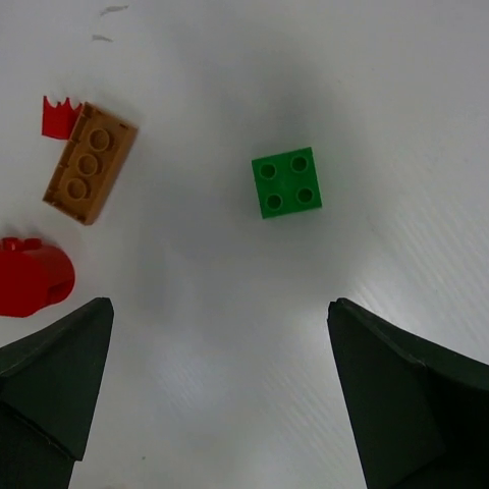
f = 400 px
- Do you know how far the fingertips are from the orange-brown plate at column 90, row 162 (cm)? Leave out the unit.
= 13.8
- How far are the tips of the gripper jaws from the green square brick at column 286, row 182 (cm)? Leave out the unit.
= 8.8
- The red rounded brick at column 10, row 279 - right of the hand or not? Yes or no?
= no
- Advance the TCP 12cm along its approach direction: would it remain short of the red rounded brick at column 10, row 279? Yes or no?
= no
